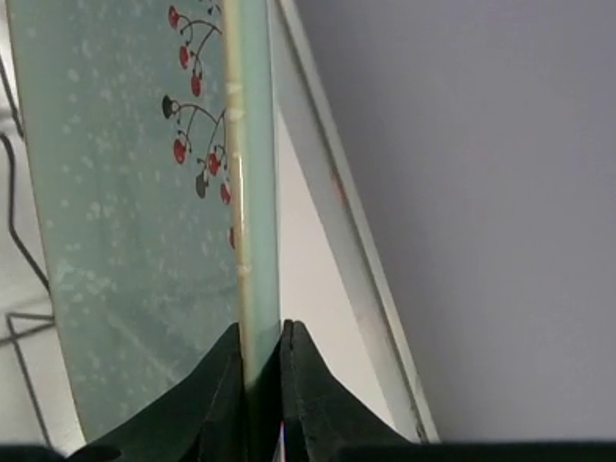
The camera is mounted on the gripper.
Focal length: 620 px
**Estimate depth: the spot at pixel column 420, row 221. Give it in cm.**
It's roughly 43.8 centimeters from the lens.

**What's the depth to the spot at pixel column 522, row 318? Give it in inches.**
About 15.7 inches from the camera.

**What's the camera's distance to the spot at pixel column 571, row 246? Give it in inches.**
It's about 13.7 inches away.

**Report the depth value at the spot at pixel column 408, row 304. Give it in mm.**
It's 486 millimeters away.

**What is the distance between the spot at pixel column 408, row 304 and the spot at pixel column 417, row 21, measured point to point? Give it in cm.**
roughly 21.5 centimeters

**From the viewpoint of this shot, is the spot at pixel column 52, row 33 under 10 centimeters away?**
No

